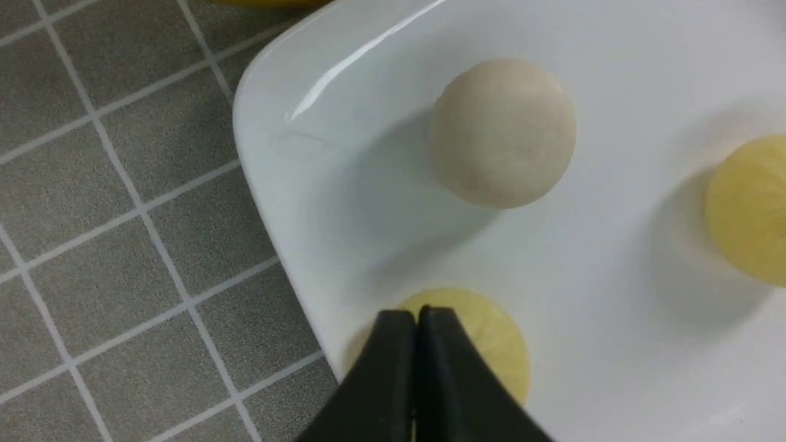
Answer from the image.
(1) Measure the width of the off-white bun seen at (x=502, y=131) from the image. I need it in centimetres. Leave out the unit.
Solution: 5.0
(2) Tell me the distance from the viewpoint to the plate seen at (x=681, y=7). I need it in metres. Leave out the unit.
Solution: 0.281
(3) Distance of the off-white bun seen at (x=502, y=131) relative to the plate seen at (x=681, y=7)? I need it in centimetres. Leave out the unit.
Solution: 11.8
